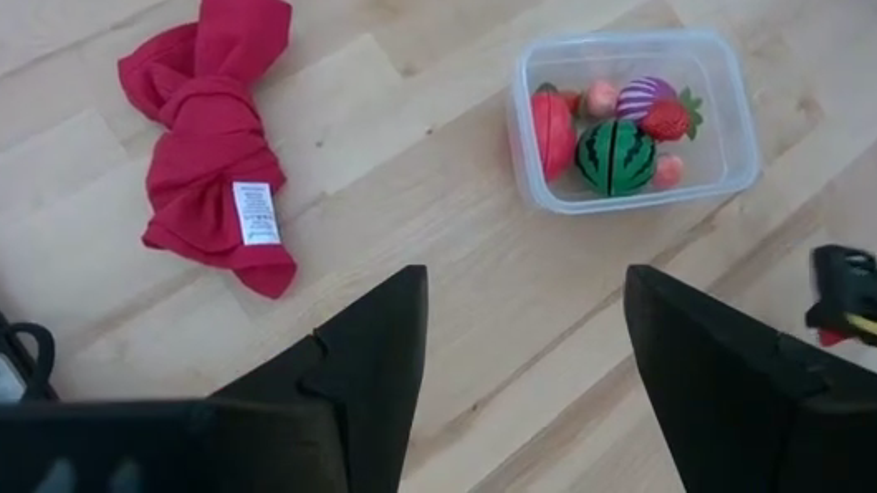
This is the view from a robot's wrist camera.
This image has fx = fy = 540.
Query: Planning a pinch grasp on the larger red strawberry at x=667, y=121: how wide is it?
[A] 7.7 cm
[B] 12.0 cm
[C] 4.9 cm
[D] 3.2 cm
Result: D
Query: The red cloth or the purple ball, farther from camera?
[A] the red cloth
[B] the purple ball
Result: B
